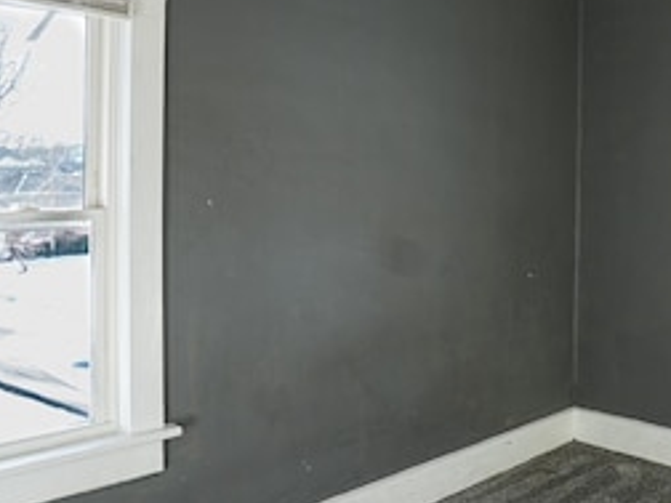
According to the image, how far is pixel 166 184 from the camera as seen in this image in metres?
2.80

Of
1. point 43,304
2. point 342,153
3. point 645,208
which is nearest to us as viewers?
point 43,304

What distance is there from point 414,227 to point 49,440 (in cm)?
153

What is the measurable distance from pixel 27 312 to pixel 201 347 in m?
0.52

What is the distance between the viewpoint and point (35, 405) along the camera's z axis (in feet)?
8.92

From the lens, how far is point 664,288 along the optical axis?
379cm

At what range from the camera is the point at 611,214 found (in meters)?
4.01

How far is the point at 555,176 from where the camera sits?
13.3ft

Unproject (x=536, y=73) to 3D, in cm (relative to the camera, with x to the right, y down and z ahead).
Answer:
(100, -89, 389)

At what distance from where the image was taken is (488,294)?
381cm

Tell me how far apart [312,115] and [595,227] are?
178 cm

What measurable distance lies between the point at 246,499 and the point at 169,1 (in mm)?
1712

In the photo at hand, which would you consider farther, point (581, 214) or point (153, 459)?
point (581, 214)

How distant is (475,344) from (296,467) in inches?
40.4

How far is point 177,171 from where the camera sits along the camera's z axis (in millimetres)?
2817

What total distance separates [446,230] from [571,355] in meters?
1.17

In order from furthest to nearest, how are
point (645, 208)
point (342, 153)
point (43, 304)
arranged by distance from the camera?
point (645, 208) → point (342, 153) → point (43, 304)

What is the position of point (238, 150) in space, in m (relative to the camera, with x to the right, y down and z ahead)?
(-0.31, -0.36, 2.94)

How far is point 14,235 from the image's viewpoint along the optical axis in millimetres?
2628

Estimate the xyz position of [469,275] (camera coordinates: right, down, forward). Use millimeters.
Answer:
(626, 110, 3722)

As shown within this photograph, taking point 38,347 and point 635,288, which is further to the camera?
point 635,288

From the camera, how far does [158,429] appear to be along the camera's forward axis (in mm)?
2830

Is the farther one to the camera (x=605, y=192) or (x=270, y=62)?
(x=605, y=192)
